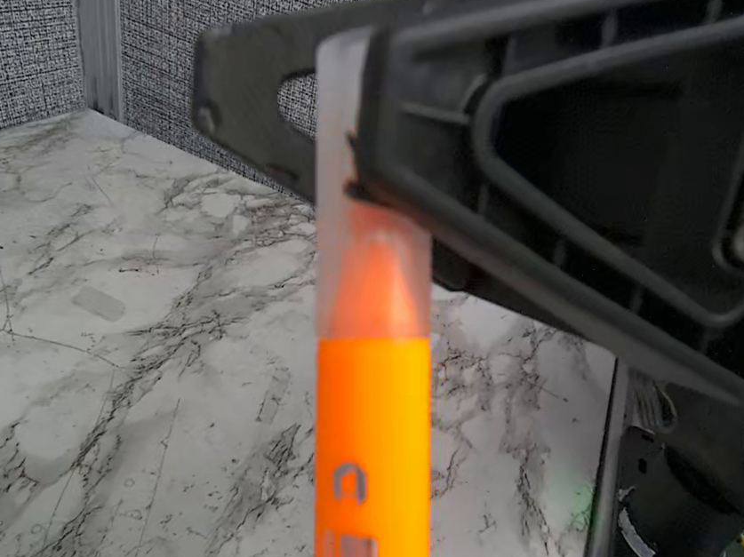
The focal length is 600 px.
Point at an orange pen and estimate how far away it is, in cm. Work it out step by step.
Location: (371, 497)
Edge pixels: (316, 445), (429, 446)
Span in pixels = sqrt((429 - 316)^2 + (446 - 445)^2) = 113 px
Physical span ≈ 1.4 cm
Distance = focal length * physical span / span in pixels = 600 * 1.4 / 113 = 7.4 cm
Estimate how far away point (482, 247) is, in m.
0.07
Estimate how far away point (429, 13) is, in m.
0.06
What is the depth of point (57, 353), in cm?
43.1
